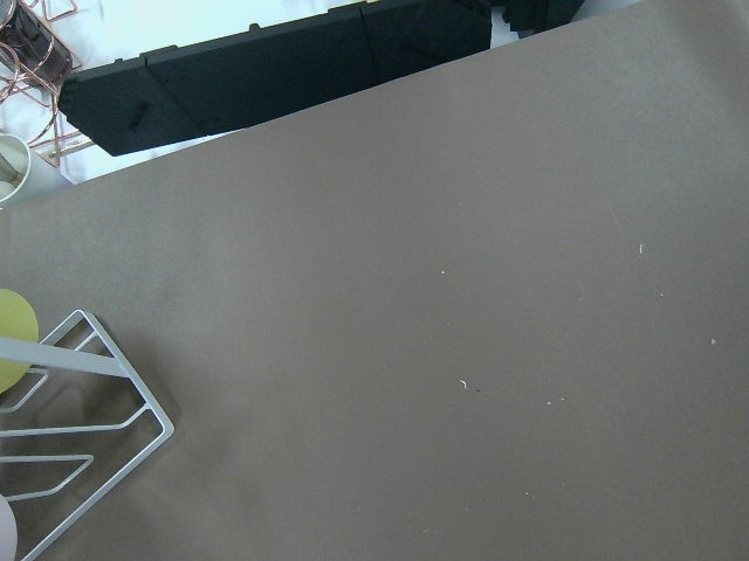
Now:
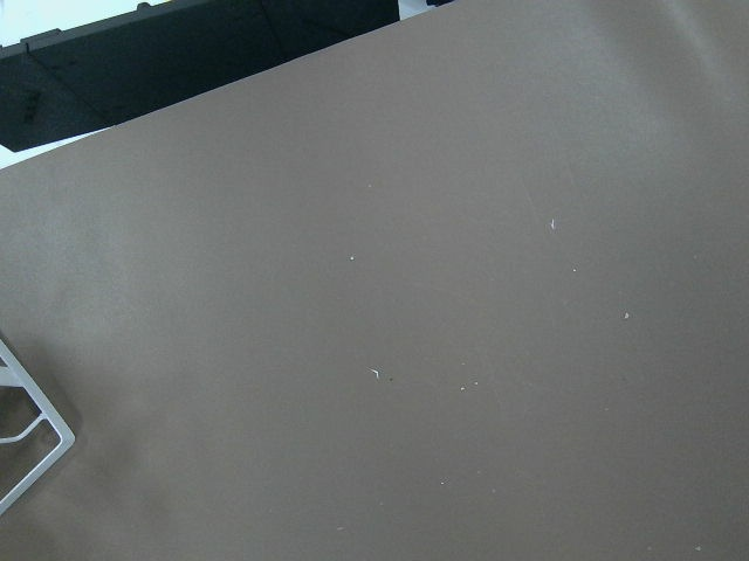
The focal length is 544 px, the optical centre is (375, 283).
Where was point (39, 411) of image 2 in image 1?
[143, 402]
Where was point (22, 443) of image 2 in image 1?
[126, 430]
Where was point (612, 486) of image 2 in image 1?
[695, 507]
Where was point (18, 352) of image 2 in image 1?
[122, 345]
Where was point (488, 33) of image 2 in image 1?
[580, 62]
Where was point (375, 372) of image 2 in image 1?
[462, 382]
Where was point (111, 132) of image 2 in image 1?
[216, 142]
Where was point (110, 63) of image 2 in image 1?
[217, 78]
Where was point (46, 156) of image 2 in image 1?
[152, 162]
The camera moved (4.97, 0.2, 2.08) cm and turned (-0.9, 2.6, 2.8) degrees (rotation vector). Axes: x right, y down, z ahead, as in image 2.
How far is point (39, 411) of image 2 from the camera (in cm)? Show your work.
Same point in image 1: (143, 402)
Lens distortion: small
Corrected for the turn = (143, 402) rotated by (0.9, -2.6, -2.8) degrees = (120, 407)
Parallax in x = 120 - 39 = 81 px
Pixels from centre = 120 - 375 = -255 px
Depth = (focal length · move right - pixels from centre · move ahead) / parallax = (544 · 4.97 - (-255) · 2.08) / 81 = (2703.68 - (-530.4)) / 81 = 3234.08 / 81 = 39.9 cm
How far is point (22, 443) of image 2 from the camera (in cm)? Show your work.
Same point in image 1: (126, 430)
Lens distortion: small
Corrected for the turn = (126, 430) rotated by (0.9, -2.6, -2.8) degrees = (104, 437)
Parallax in x = 104 - 22 = 82 px
Pixels from centre = 104 - 375 = -271 px
Depth = (focal length · move right - pixels from centre · move ahead) / parallax = (544 · 4.97 - (-271) · 2.08) / 82 = (2703.68 - (-563.68)) / 82 = 3267.36 / 82 = 39.8 cm
